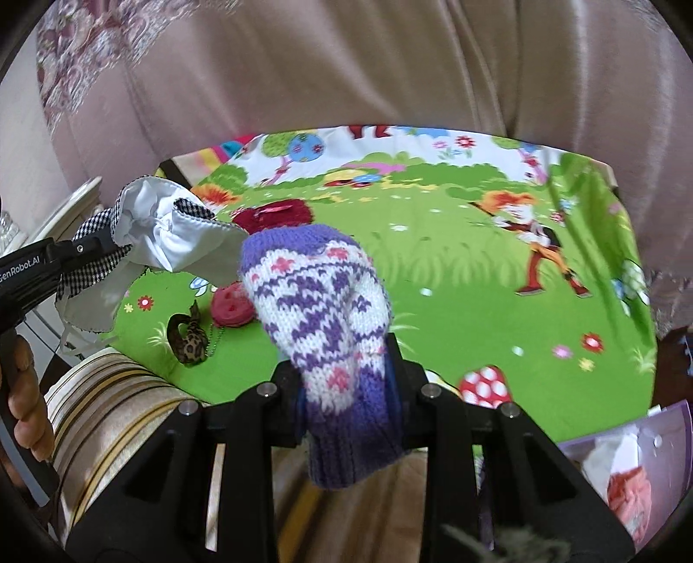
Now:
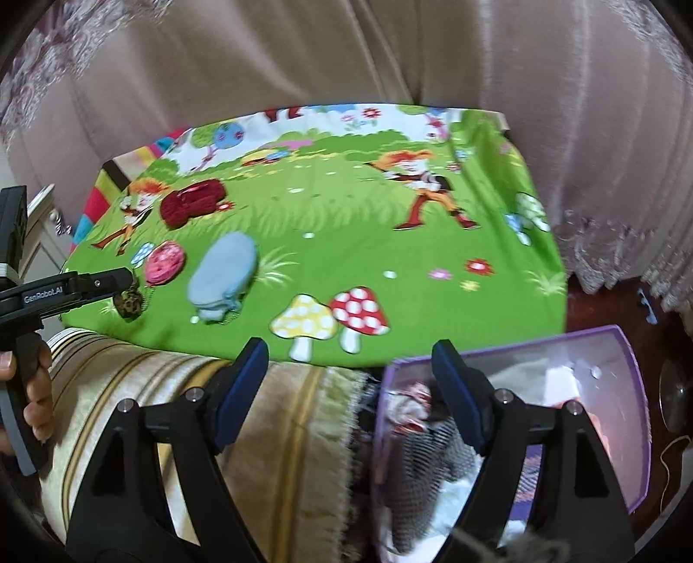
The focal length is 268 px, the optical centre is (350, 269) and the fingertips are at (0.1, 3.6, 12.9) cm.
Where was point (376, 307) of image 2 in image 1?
[505, 390]
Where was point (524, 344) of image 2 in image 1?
[619, 424]
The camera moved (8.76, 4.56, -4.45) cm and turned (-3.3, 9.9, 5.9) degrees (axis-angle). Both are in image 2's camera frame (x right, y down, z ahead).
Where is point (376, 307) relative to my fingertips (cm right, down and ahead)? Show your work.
In image 1: (505, 390)
Lens distortion: too large to triangulate
Depth ≈ 26.2 cm
Right of the camera = (x - centre x) * depth / focal length = (376 - 350) * 26.2 / 268 = 2.5 cm
Down from the camera = (y - centre y) * depth / focal length = (307 - 269) * 26.2 / 268 = 3.7 cm
Offset = (right, down, depth) - fingertips = (2.5, 3.7, 26.2) - (0.1, 3.6, 12.9) = (2.4, 0.1, 13.3) cm
Between the fingers? no
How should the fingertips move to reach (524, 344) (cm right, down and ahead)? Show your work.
In image 1: (619, 424)
Lens distortion: too large to triangulate
Depth ≈ 20.8 cm
Right of the camera ≈ 16.6 cm
Down from the camera ≈ 7.2 cm
Offset = (right, down, depth) - fingertips = (16.6, 7.2, 20.8) - (0.1, 3.6, 12.9) = (16.5, 3.6, 7.9) cm
Between the fingers? no
